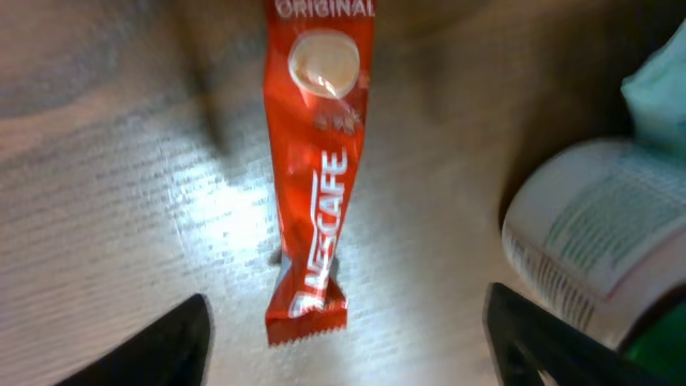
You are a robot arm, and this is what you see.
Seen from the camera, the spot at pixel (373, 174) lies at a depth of one hundred twenty-five millimetres.
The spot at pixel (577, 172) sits one hundred sixteen millimetres from the camera.
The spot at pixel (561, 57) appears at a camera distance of one hundred thirteen millimetres.
